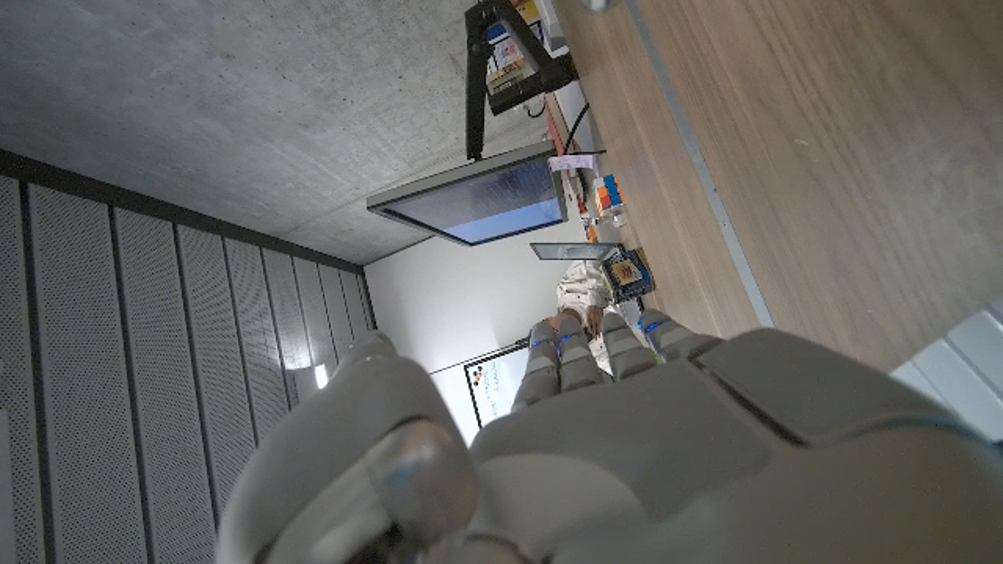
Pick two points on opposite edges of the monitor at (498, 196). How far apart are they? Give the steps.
True size ≈ 35.3 cm
Edge pixels: (404, 224), (559, 179)
Apparent size = √((559 - 404)² + (224 - 179)²) = 161 px
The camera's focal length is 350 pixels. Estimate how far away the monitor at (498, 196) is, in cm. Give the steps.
Depth = focal length · true size / apparent size = 350 · 35.3 / 161 = 76.7 cm
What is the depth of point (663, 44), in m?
0.28
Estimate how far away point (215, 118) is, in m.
1.14
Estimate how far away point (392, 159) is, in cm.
159.6
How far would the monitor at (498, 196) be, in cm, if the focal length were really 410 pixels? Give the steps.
Depth = focal length · true size / apparent size = 410 · 35.3 / 161 = 89.9 cm
